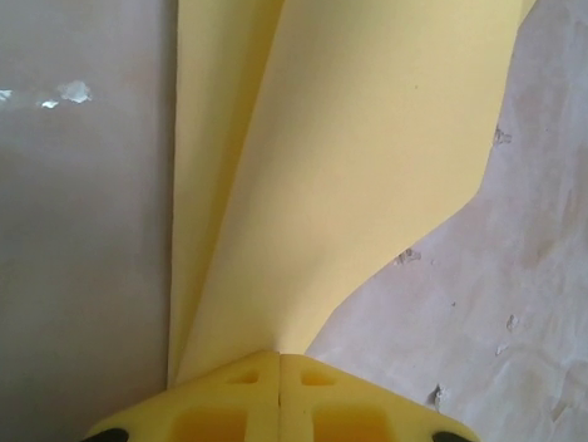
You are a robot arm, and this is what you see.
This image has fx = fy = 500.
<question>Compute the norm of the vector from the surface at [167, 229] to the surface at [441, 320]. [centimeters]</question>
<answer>Approximately 9.5 cm.</answer>
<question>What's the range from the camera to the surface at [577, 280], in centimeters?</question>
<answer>Roughly 22.6 cm from the viewpoint.</answer>
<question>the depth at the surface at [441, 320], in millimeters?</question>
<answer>Roughly 143 mm.</answer>
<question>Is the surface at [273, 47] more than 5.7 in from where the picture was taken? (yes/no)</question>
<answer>No.</answer>
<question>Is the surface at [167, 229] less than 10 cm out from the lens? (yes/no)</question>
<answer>Yes.</answer>
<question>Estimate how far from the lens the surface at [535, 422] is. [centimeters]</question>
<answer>That's 22.0 cm.</answer>
